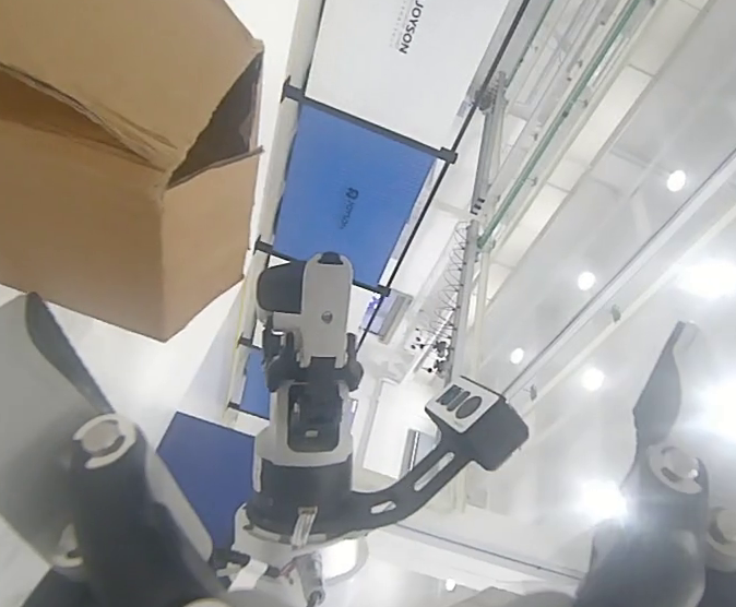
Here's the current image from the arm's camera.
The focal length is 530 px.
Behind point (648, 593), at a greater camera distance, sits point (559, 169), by 5.88m.
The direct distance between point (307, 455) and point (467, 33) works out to 2.95m.
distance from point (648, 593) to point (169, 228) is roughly 0.14m
